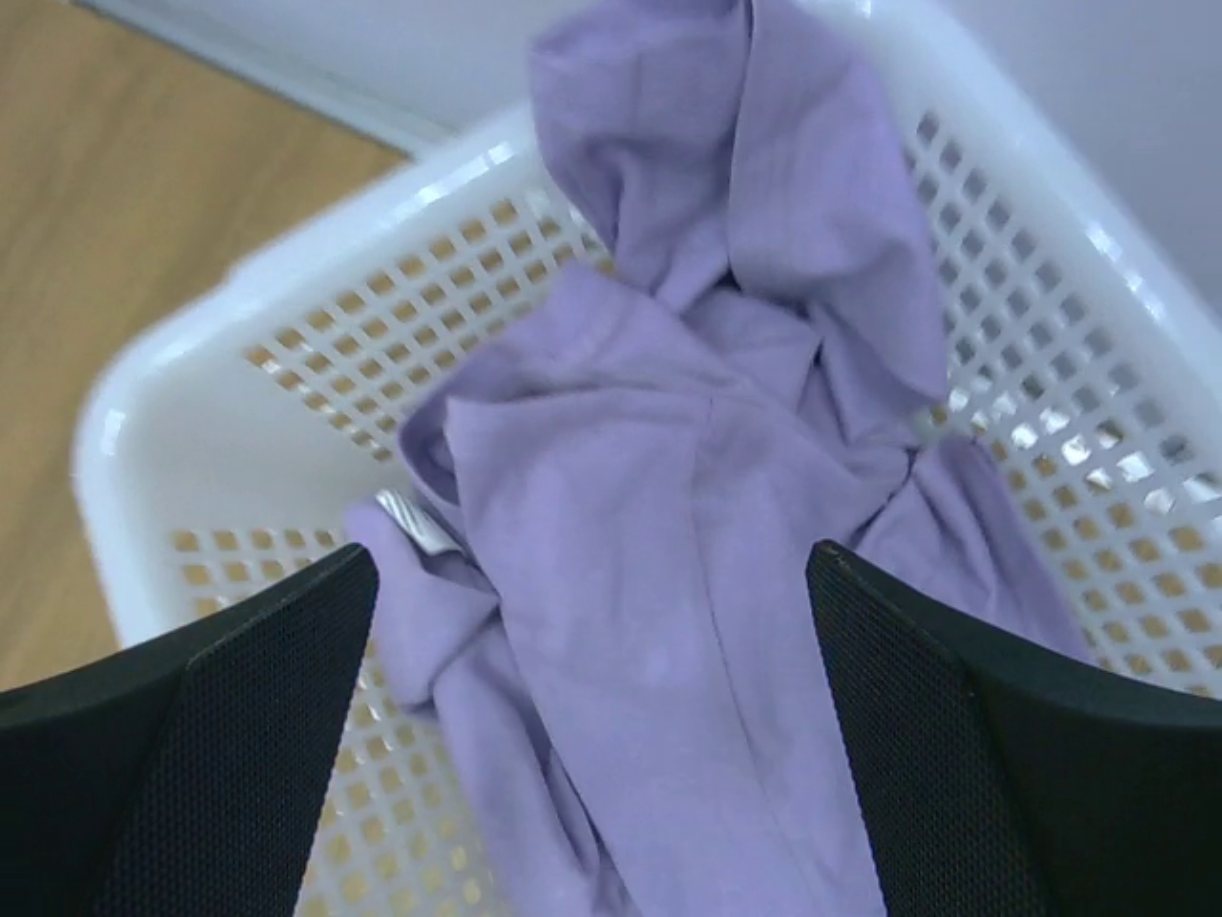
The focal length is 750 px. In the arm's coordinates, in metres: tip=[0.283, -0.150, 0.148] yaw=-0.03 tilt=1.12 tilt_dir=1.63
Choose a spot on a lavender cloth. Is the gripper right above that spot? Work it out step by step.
Lavender cloth: at (642, 459)
Spot straight below the gripper: (645, 592)
Offset right in the image: about 0.001 m
Offset up in the image: about 0.041 m
Image right, in the arm's axes = (cos(yaw), sin(yaw)) = (cos(-0.03), sin(-0.03)) = (1.000, -0.030)
Image up, in the arm's axes = (-sin(yaw), cos(yaw)) = (0.030, 1.000)
Move = offset right * image right + offset up * image up = 0.001 * (1.000, -0.030) + 0.041 * (0.030, 1.000) = (0.002, 0.041) m
Goal = tip + move = (0.283, -0.150) + (0.002, 0.041) = (0.285, -0.109) m
Distance to move = sqrt(0.002^2 + 0.041^2) = 0.041 m
Lined up (within 0.02 m)? 0.041 >= 0.02, so no
